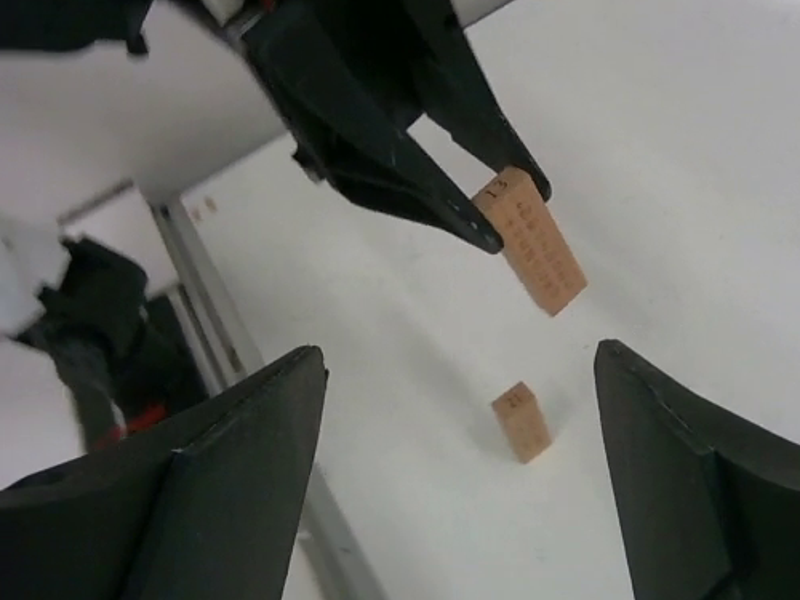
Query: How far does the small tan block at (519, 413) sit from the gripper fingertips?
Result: ~247mm
